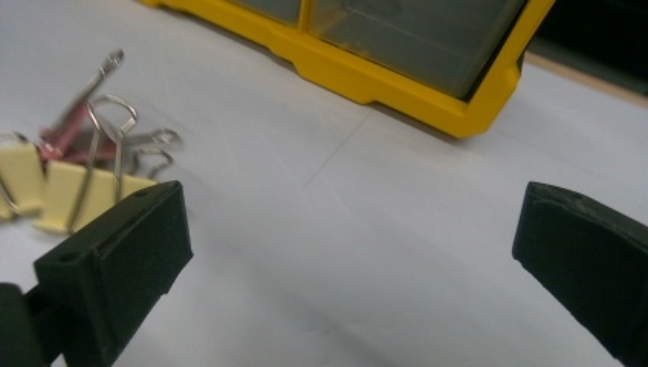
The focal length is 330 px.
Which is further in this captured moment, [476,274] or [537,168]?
[537,168]

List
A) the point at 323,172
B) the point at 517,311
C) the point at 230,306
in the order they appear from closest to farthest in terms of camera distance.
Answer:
1. the point at 230,306
2. the point at 517,311
3. the point at 323,172

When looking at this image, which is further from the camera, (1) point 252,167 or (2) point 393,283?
(1) point 252,167

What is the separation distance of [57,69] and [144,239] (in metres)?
0.192

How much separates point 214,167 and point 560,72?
0.409m

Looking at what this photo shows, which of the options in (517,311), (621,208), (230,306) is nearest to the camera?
(230,306)

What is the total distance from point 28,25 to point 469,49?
0.281m

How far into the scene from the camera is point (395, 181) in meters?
0.187

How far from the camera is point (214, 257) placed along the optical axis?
0.449 feet

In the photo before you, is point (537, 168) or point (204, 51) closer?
point (537, 168)

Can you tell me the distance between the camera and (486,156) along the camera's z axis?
0.215 m

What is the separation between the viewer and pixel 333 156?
19.1 cm

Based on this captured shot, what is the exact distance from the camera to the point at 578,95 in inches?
12.09

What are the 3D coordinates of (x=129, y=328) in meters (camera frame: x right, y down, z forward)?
(-0.037, 0.028, 0.064)

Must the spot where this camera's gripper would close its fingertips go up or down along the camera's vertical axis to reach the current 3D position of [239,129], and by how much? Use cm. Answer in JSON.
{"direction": "up", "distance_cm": 3.8}

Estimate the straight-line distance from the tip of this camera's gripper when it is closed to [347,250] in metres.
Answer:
0.046

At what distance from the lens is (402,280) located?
0.482ft

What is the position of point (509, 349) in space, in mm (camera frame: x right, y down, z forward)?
(77, 68, 136)

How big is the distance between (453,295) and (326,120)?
0.124m

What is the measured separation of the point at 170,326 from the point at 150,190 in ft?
0.205

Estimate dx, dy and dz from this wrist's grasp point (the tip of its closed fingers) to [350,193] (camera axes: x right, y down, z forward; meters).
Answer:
(0.006, -0.001, 0.062)

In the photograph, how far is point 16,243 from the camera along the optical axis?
0.408 feet

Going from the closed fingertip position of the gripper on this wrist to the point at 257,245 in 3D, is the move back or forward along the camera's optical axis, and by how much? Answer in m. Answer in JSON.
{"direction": "forward", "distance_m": 0.032}

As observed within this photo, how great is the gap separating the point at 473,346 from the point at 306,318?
6.9cm

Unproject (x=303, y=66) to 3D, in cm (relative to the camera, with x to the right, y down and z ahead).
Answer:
(-1.4, -8.1, 22.9)

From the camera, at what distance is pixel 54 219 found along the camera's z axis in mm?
126

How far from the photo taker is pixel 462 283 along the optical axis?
0.497ft
